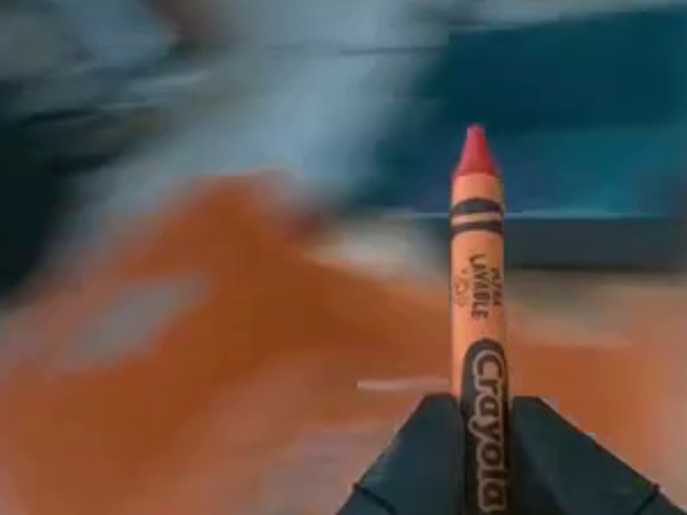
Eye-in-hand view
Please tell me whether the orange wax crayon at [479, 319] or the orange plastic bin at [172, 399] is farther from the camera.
orange plastic bin
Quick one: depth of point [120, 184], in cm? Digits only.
270.8
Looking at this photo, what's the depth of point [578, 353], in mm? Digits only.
260
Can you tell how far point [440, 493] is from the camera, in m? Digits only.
0.072
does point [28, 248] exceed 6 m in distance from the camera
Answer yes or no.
no
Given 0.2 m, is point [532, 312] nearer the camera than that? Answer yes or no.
no
